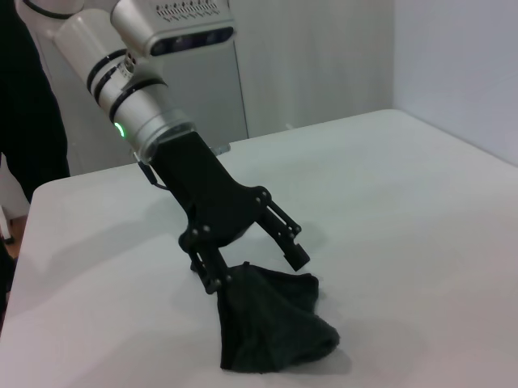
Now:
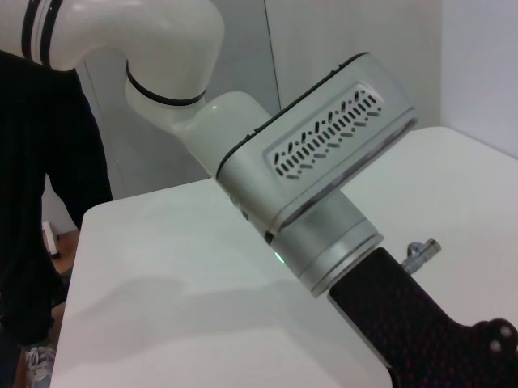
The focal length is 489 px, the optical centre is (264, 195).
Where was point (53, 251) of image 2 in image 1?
[6, 236]
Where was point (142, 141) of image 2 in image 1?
[100, 124]
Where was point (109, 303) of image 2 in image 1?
[57, 278]
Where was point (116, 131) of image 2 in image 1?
[73, 112]
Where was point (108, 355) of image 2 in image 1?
[54, 328]
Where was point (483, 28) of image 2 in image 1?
[432, 13]
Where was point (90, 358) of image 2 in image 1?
[36, 331]
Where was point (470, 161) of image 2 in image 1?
[418, 142]
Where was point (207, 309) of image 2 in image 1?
[157, 283]
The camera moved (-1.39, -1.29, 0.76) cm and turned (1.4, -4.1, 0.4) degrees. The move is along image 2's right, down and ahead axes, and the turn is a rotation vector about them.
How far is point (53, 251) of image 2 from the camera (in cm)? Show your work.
In image 1: (6, 236)
Lens distortion: small
With the camera's turn undone = (6, 236) rotated by (-1.4, 4.1, -0.4) degrees = (49, 248)
Parallax in x = 49 - 53 = -4 px, too small to triangulate
Estimated depth ≈ 212.5 cm
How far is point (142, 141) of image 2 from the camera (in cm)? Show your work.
In image 1: (100, 124)
Lens distortion: small
With the camera's turn undone = (100, 124) rotated by (-1.4, 4.1, -0.4) degrees = (138, 139)
Parallax in x = 138 - 142 = -4 px, too small to triangulate
Estimated depth ≈ 204.1 cm
